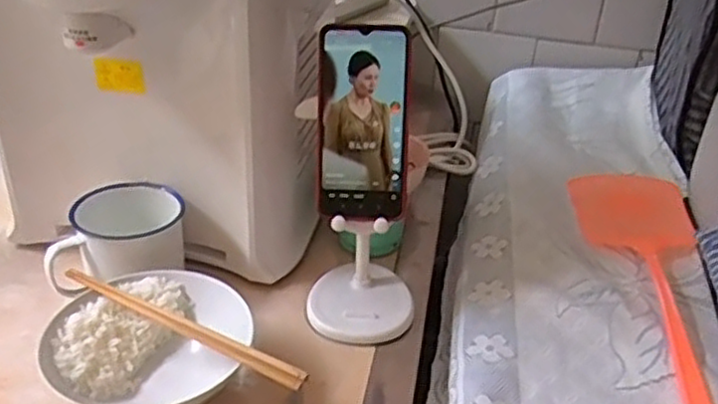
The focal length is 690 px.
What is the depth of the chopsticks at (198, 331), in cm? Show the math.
Edge pixels: (73, 268), (304, 383)
True size parallel to the image plane ≈ 19.7 cm
Size in the image = sqrt((304 - 73)^2 + (383 - 268)^2) = 258 px
Distance from the camera = focal length * true size / size in the image = 690 * 19.7 / 258 = 52.7 cm
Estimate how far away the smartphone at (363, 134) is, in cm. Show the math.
Edge pixels: (364, 24), (360, 219)
True size parallel to the image plane ≈ 16.2 cm
Size in the image = sqrt((364 - 360)^2 + (219 - 24)^2) = 195 px
Distance from the camera = focal length * true size / size in the image = 690 * 16.2 / 195 = 57.3 cm
